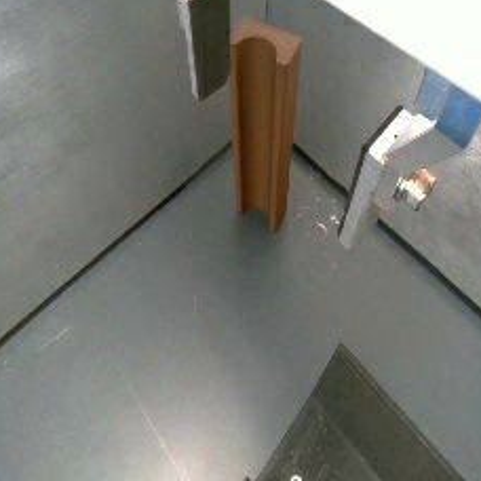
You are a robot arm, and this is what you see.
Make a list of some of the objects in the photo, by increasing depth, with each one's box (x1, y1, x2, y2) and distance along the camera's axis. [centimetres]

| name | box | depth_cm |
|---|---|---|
| black plastic tray | [257, 346, 462, 481] | 24.6 |
| brown grooved block | [230, 19, 302, 232] | 25.5 |

